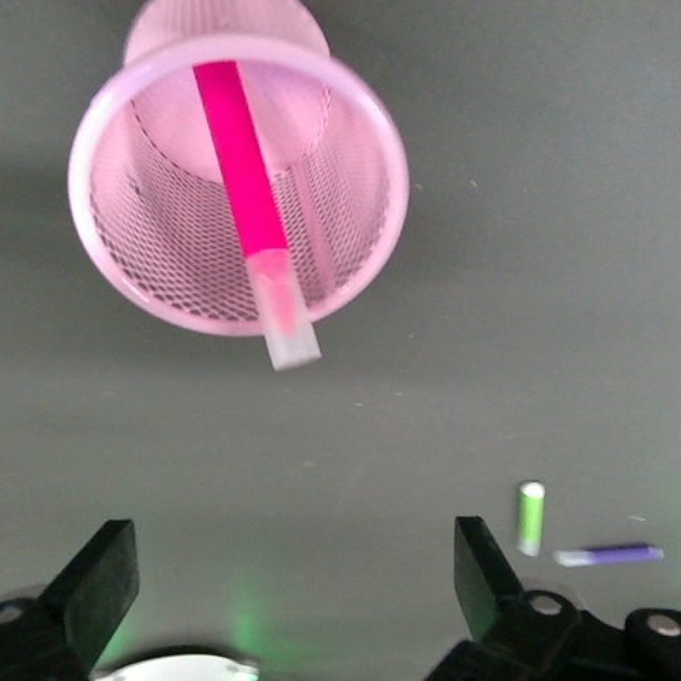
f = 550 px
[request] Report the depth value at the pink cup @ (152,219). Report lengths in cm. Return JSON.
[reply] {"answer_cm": 19.3}
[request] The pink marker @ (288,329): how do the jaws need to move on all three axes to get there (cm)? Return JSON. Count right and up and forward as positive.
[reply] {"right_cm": -0.1, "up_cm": 6.8, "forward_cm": -1.6}
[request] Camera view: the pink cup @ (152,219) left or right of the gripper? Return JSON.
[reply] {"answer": "left"}
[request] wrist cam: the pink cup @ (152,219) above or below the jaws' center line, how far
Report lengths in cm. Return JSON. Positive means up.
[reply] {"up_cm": 10.4}
